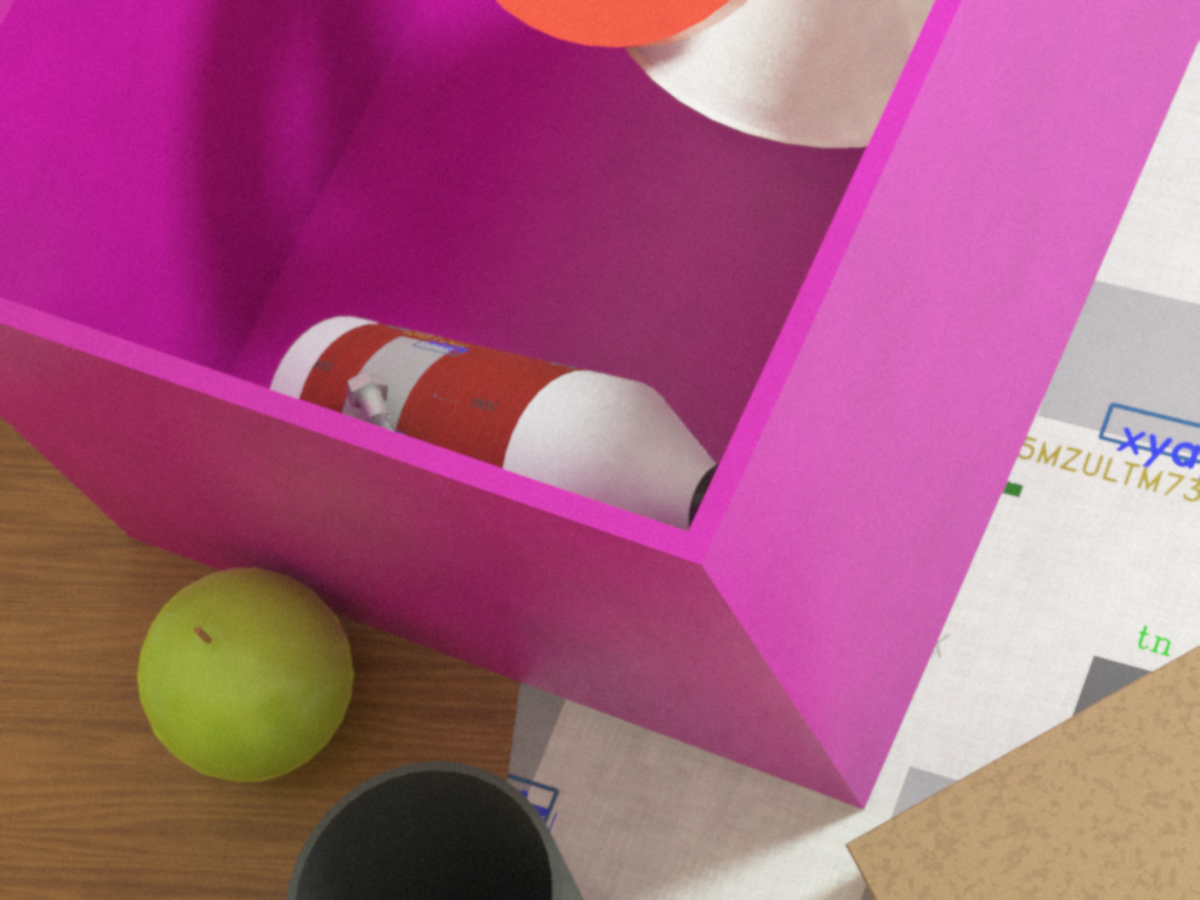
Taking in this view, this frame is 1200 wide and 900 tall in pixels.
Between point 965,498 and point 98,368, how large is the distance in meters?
0.29

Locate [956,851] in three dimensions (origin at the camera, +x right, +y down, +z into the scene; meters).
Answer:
(0.112, 0.126, 1.006)

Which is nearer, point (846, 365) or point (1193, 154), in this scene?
point (846, 365)

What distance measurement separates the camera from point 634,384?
103.6cm

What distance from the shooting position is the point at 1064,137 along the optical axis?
1032mm

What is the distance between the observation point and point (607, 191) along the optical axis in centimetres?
117.5

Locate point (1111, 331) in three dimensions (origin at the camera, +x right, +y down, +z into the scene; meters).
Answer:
(0.176, -0.041, 1.101)

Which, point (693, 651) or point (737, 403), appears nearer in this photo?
point (693, 651)

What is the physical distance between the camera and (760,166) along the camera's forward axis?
3.811ft

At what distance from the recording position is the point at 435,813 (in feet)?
3.31

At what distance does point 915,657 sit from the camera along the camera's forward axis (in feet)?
3.46

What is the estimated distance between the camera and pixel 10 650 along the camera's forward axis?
1.17 meters

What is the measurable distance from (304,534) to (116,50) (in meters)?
0.17

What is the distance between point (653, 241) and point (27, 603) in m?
0.27

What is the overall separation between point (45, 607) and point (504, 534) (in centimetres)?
30.5

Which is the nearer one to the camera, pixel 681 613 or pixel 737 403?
pixel 681 613

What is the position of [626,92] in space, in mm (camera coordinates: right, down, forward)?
(10, -133, 1191)

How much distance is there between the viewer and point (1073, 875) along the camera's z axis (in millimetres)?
992

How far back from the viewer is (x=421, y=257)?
1186 millimetres

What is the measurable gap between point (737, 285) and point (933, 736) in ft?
0.61

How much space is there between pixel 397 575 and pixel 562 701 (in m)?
0.09
